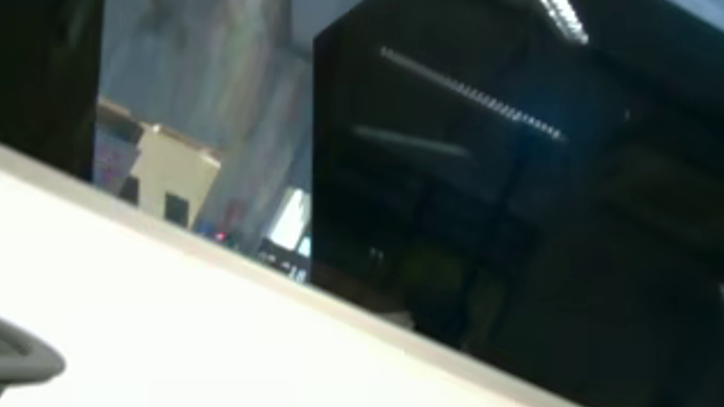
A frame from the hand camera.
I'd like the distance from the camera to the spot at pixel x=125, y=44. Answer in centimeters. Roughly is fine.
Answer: 74 cm
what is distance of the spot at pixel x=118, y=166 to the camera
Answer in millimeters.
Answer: 721 mm
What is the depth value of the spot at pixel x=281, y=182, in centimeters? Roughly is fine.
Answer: 73 cm
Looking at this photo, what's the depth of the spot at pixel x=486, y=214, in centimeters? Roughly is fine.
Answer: 74 cm
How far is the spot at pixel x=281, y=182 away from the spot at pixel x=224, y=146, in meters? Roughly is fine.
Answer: 0.06 m
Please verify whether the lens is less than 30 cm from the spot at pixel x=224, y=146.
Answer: No
